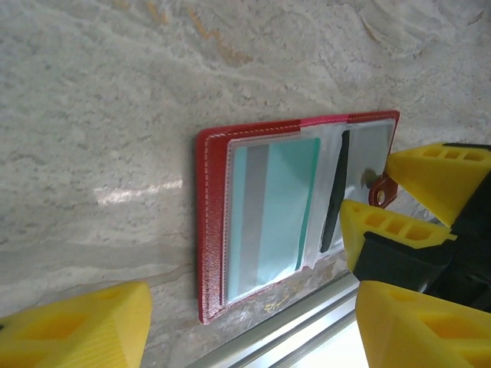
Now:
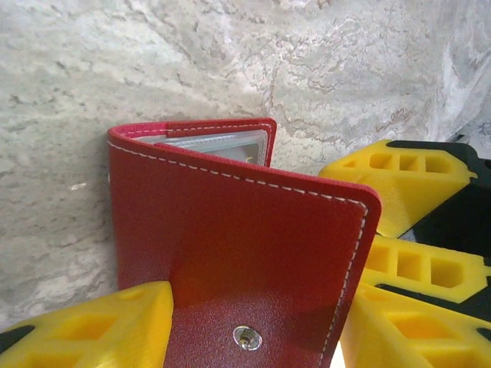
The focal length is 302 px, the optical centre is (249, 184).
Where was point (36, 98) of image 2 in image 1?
[272, 103]
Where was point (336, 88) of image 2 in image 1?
[417, 115]
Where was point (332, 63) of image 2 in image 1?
[417, 97]
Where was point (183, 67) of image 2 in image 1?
[335, 92]
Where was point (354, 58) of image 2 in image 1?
[432, 94]
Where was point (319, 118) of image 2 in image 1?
[403, 137]
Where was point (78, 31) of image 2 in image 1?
[297, 69]
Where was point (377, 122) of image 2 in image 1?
hidden
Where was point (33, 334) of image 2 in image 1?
on the gripper
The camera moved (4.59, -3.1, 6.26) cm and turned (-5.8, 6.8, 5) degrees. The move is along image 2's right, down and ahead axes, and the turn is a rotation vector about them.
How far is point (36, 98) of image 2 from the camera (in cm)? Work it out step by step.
Same point in image 1: (272, 103)
Lens distortion: small
With the camera's turn undone = (272, 103) rotated by (5.8, -6.8, -5) degrees = (228, 69)
Parallax in x = 228 − 36 = 192 px
Pixels from centre = 228 − 249 = -21 px
Depth = (focal length × move right − pixels from centre × move ahead) ÷ parallax = (302 × 4.59 − (-21) × 6.26) ÷ 192 = (1386.18 − (-131.46)) ÷ 192 = 1517.64 ÷ 192 = 7.9 cm
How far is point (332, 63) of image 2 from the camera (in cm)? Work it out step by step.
Same point in image 1: (417, 97)
Lens distortion: small
With the camera's turn undone = (417, 97) rotated by (5.8, -6.8, -5) degrees = (369, 56)
Parallax in x = 369 − 332 = 37 px
Pixels from centre = 369 − 249 = 120 px
Depth = (focal length × move right − pixels from centre × move ahead) ÷ parallax = (302 × 4.59 − 120 × 6.26) ÷ 37 = (1386.18 − 751.2) ÷ 37 = 634.98 ÷ 37 = 17.2 cm
